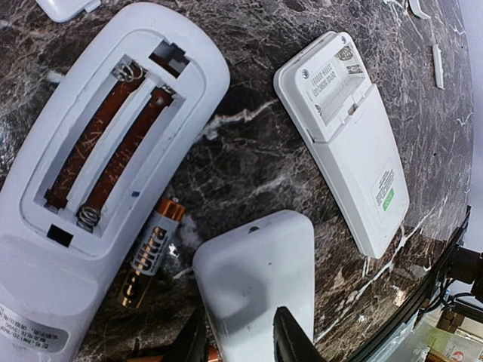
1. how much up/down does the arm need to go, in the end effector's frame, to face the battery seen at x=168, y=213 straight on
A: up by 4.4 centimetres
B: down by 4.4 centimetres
A
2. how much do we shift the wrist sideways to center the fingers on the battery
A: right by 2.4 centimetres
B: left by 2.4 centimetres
B
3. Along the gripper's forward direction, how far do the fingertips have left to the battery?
0.9 centimetres
